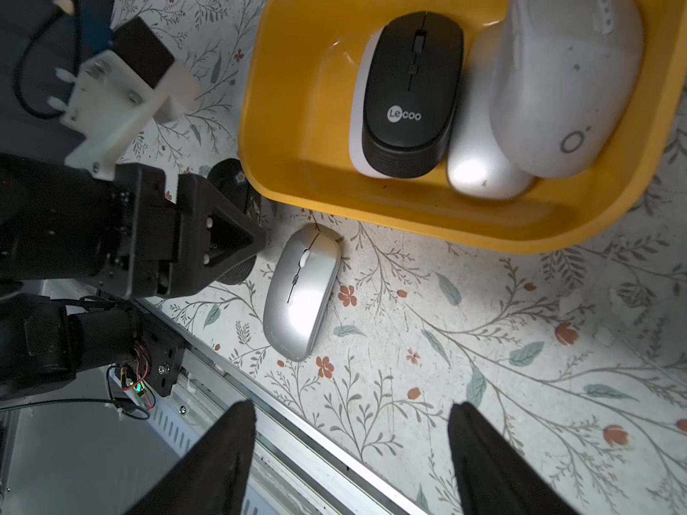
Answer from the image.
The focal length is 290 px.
In a NumPy image array indexed as img[row, col] with row 0 at the top, is the row index of the black mouse near (411,88) smaller than that of the grey mouse near (305,272)? Answer: yes
Would the grey mouse near (305,272) have a bigger row number than the white mouse near (566,72) in an image array where row 0 is the top? Answer: yes
A puck slides from the white mouse near (566,72) horizontally toward the right border of the image. Will it go over the image's central vertical line? Answer: no
Exchanging the black mouse near (411,88) with the grey mouse near (305,272), does the black mouse near (411,88) travel toward the image's left or right side? Answer: left
When passing the black mouse near (411,88) over to the grey mouse near (305,272), does the object travel leftward in the photo? Answer: yes
To set a cup down as far from the white mouse near (566,72) as possible, which side of the image should it go on, left or right? Answer: left
